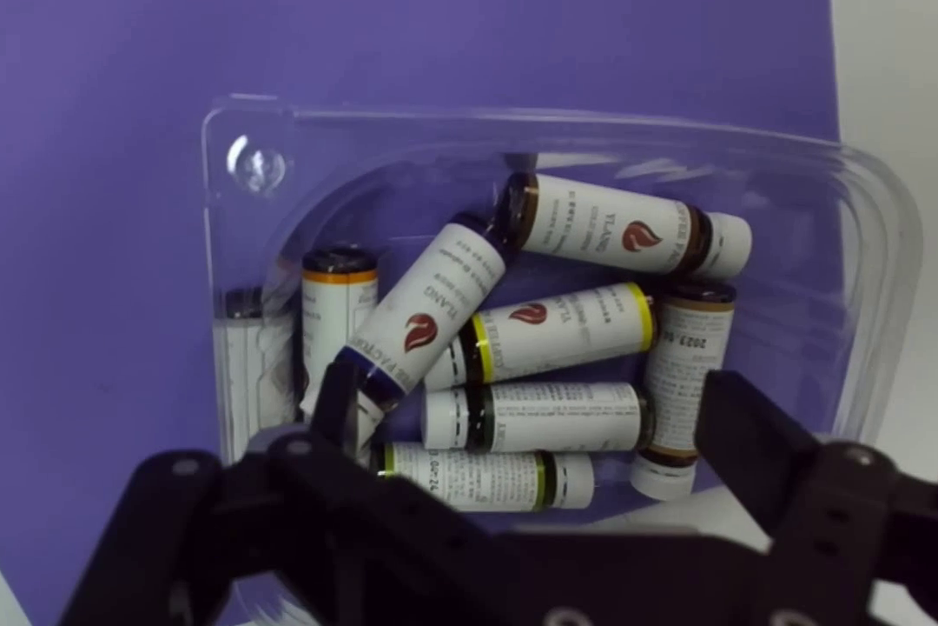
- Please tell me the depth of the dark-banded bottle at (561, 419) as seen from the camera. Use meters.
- 0.211 meters
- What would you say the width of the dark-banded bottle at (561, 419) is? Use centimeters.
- 2.3 centimeters
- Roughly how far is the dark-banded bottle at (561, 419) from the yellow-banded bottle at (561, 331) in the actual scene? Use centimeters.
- 3.1 centimeters
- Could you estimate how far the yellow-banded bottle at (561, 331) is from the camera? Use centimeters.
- 20.1 centimeters
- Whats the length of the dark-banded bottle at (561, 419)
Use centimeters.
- 7.7 centimeters
